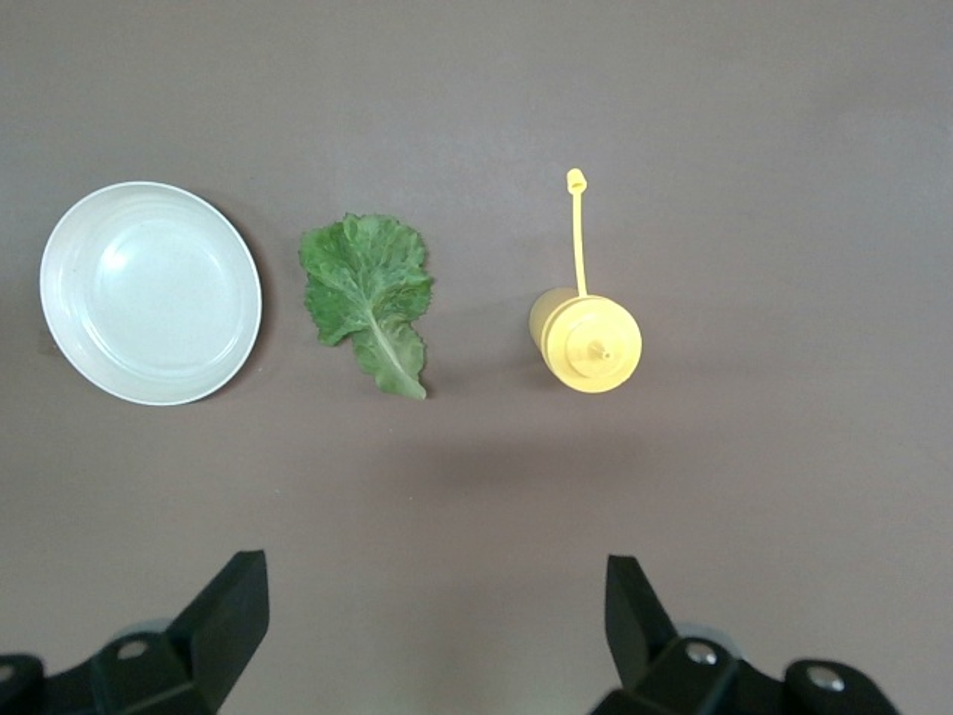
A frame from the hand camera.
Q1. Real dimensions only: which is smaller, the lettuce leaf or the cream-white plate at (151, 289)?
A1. lettuce leaf

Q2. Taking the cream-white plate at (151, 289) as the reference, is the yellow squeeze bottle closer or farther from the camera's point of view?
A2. closer

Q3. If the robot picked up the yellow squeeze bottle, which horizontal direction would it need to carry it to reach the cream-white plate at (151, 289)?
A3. left

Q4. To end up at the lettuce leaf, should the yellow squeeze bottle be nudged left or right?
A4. left

